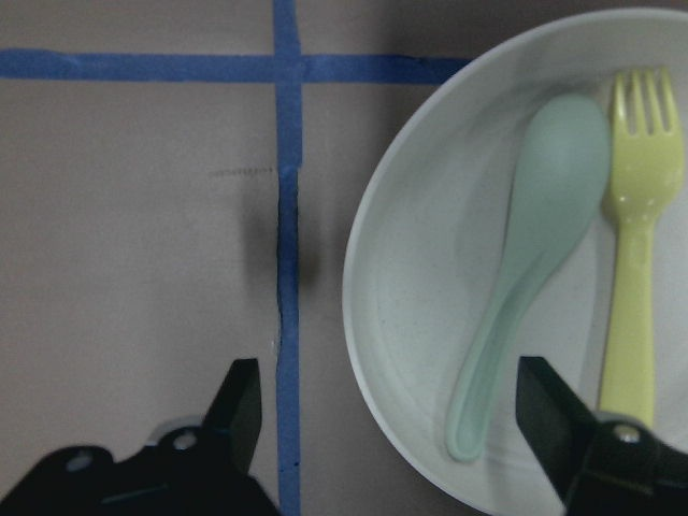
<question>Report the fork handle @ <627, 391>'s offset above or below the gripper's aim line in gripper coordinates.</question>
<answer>2.8 centimetres down</answer>
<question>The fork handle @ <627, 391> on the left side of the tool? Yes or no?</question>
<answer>No</answer>
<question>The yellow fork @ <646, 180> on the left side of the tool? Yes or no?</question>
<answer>No</answer>
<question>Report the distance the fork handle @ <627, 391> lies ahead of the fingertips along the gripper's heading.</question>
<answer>4.8 centimetres</answer>
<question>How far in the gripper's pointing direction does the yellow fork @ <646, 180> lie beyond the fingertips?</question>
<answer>4.4 centimetres</answer>
